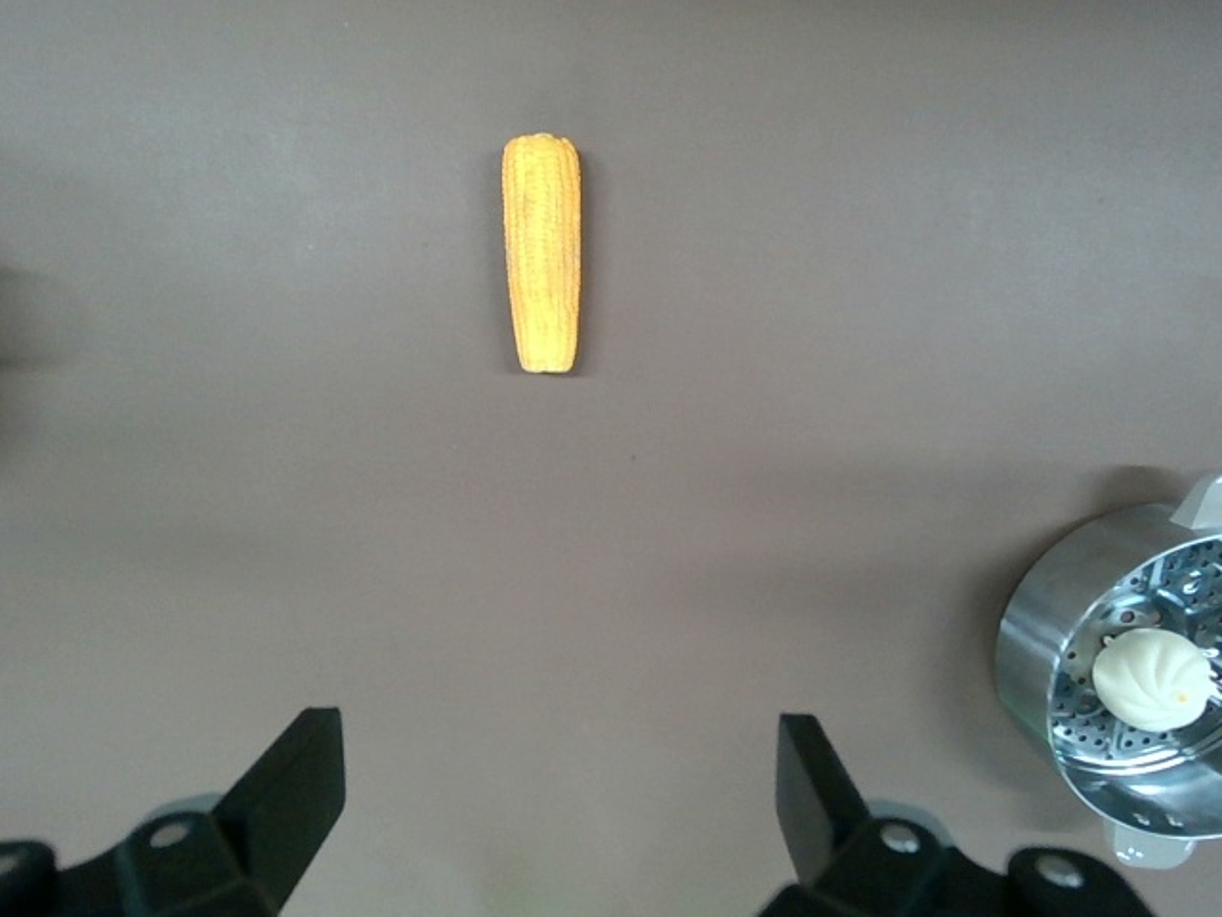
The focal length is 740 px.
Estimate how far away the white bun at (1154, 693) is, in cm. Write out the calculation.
Actual size ≈ 7.7 cm
Endpoints: (1154, 629), (1154, 732)
Size in pixels = 732 − 629 = 103 px
Distance from the camera = focal length × actual size ÷ size in pixels = 740 × 7.7 ÷ 103 = 55.3 cm
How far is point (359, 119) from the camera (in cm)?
50.4
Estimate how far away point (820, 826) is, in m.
0.12
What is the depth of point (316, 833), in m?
0.14
